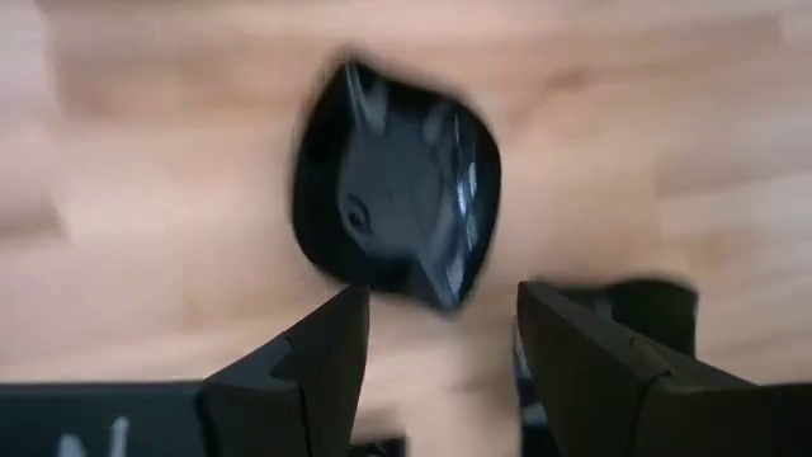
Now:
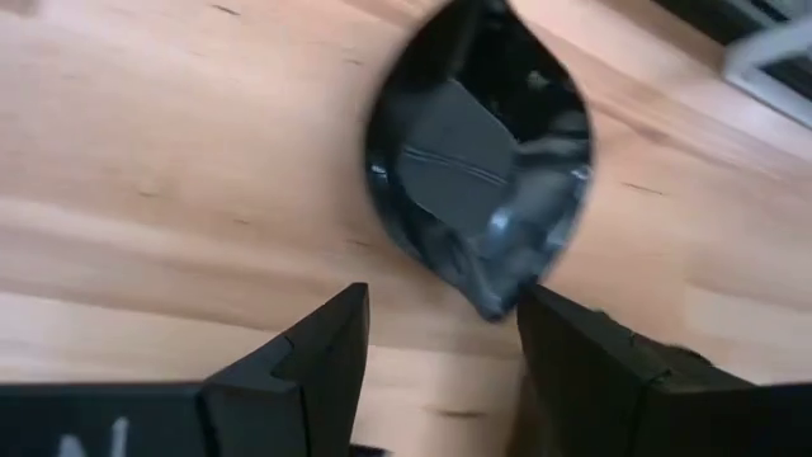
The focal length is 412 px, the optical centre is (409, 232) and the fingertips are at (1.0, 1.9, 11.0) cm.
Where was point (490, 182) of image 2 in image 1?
[421, 206]
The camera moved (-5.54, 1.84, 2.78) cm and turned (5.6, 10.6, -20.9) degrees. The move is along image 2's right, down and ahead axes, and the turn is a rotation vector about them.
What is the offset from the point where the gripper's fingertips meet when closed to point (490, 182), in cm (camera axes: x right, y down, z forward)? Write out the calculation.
Same point in image 1: (421, 206)
Lens distortion: small
Corrected for the turn = (421, 206) rotated by (-5.6, -10.6, 20.9) degrees = (347, 238)
Disparity in x = 347 - 490 = -143 px
Pixels from centre = 347 - 409 = -62 px
Depth = (focal length × move right - pixels from centre × move ahead) / disparity = (412 × (-5.54) - (-62) × 2.78) / (-143) = (-2282.48 - (-172.36)) / (-143) = -2110.12 / (-143) = 14.8 cm
Right of the camera = (x - centre x) × depth / focal length = (490 - 409) × 14.8 / 412 = 2.9 cm
Down from the camera = (y - centre y) × depth / focal length = (182 - 232) × 14.8 / 412 = -1.8 cm
From the fingertips = (right, down, depth) - fingertips = (2.9, -1.8, 14.8) - (1.0, 1.9, 11.0) = (1.9, -3.7, 3.8) cm
Would closing now pinch that exact spot? no
